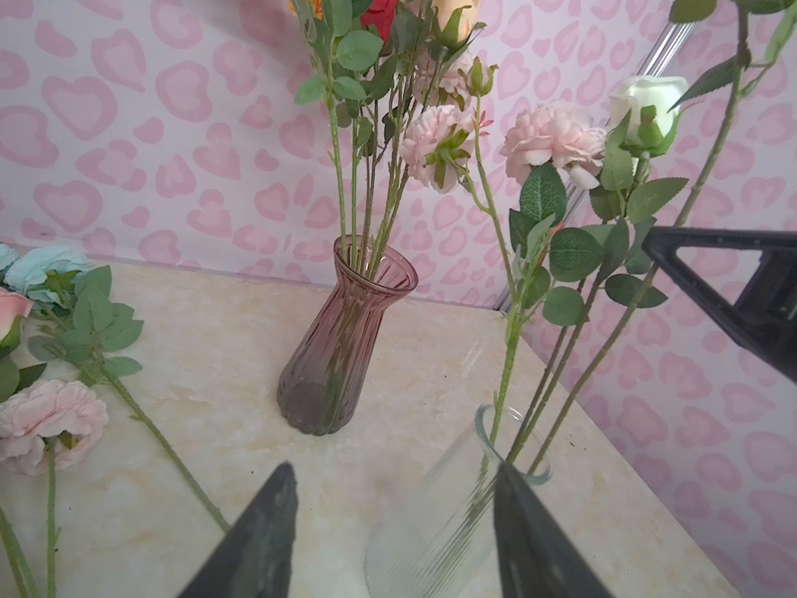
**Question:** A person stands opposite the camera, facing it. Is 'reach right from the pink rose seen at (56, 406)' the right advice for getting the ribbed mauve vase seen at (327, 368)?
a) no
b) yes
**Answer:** a) no

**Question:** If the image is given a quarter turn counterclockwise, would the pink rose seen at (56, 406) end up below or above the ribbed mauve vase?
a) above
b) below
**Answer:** b) below

